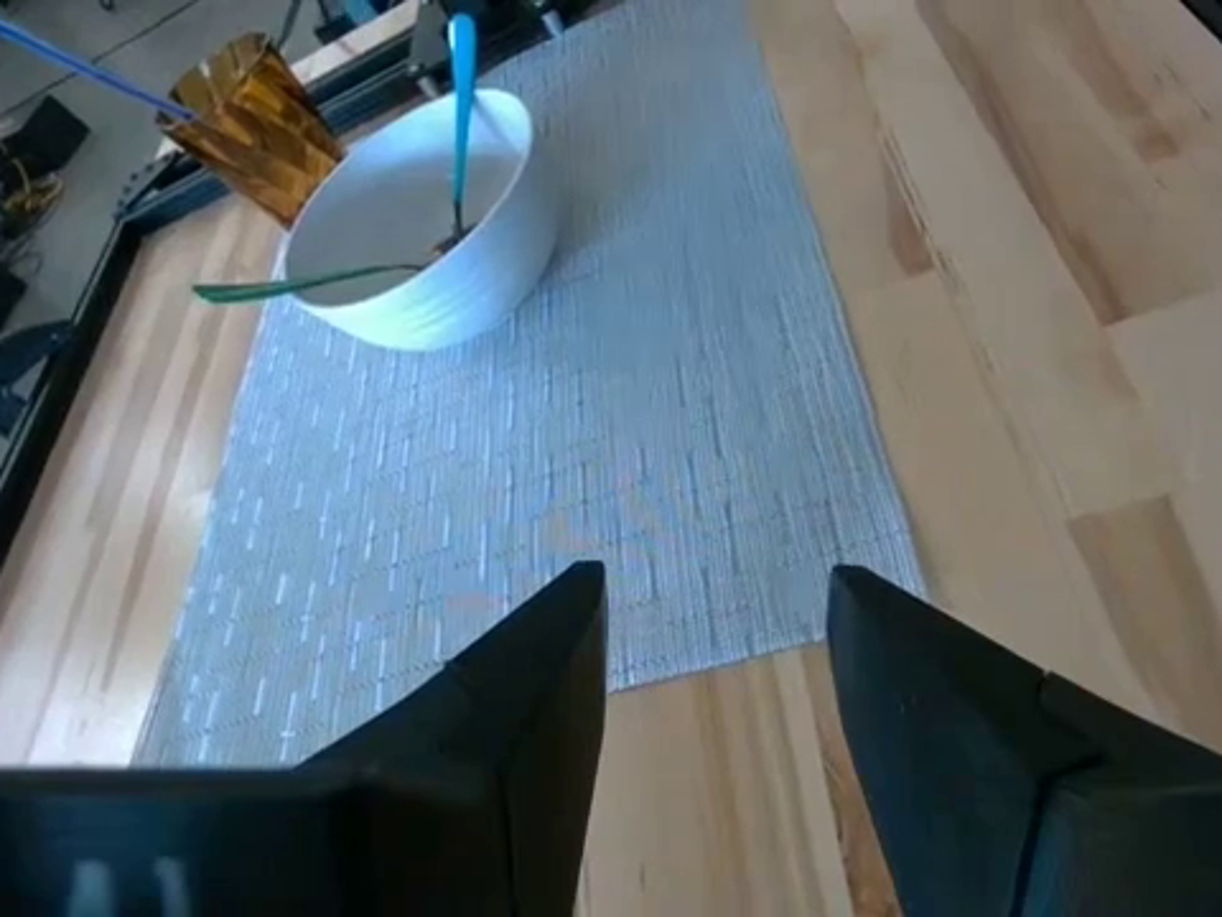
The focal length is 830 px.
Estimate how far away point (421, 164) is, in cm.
48.4
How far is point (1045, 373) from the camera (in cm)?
30.4
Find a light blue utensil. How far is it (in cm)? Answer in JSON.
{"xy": [459, 115], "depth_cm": 45.1}
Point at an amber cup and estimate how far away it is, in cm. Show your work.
Position in the image: (253, 115)
Edge pixels: (216, 173), (293, 78)
Size in the image = sqrt((293 - 216)^2 + (173 - 78)^2) = 122 px
Real size ≈ 8.2 cm
Distance from the camera = focal length * real size / size in the image = 830 * 8.2 / 122 = 55.8 cm
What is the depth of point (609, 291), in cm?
43.7
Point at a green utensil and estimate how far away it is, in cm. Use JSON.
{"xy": [306, 289], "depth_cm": 42.9}
